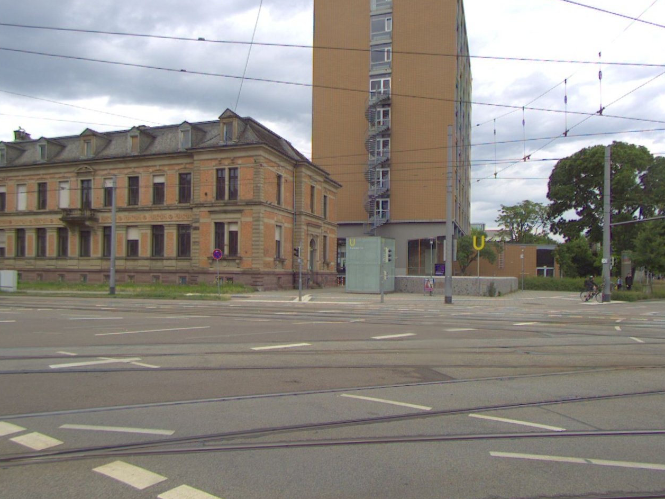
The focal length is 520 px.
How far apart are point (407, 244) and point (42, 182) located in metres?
42.8

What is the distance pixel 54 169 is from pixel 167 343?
4392 centimetres

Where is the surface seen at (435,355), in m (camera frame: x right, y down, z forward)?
(1.82, 1.82, 9.33)

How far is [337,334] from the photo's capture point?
474 inches

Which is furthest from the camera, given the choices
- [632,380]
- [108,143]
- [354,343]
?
[108,143]

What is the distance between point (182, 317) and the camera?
14.1 m

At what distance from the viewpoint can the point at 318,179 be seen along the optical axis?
51035 millimetres

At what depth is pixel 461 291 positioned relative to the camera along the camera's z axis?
37.8m

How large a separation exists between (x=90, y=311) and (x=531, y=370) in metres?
12.8

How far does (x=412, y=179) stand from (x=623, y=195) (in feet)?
97.5

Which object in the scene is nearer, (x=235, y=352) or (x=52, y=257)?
(x=235, y=352)

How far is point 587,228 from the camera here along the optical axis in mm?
75707

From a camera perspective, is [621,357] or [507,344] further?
[507,344]

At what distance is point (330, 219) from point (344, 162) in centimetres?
1234

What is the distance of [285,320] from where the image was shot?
14.2m

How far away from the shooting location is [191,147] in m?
41.3

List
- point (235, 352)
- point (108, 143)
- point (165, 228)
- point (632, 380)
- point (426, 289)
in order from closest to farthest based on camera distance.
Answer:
point (632, 380) → point (235, 352) → point (426, 289) → point (165, 228) → point (108, 143)

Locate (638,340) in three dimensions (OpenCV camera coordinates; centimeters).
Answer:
(671, 193, 1185)

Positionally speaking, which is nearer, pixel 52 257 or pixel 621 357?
pixel 621 357

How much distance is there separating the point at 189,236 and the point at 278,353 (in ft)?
114

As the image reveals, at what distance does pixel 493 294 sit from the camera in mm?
35557

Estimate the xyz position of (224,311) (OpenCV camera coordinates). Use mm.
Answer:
(-3608, 1981, 16968)

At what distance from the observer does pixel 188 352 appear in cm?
898
